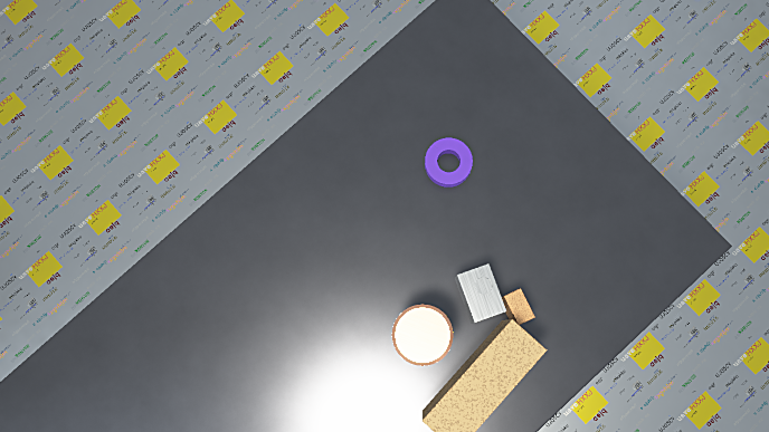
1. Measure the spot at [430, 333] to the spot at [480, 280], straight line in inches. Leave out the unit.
4.2
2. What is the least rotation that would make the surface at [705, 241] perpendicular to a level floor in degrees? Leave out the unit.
90
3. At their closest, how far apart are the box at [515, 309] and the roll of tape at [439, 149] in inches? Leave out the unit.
6.5
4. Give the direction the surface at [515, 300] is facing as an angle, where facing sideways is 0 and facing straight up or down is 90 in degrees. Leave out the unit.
89
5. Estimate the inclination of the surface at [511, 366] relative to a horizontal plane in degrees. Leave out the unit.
0
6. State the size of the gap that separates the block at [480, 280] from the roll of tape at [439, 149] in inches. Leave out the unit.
4.8
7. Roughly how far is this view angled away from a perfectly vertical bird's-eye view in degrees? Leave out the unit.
10
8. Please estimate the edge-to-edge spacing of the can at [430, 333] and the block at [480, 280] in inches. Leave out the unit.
1.2
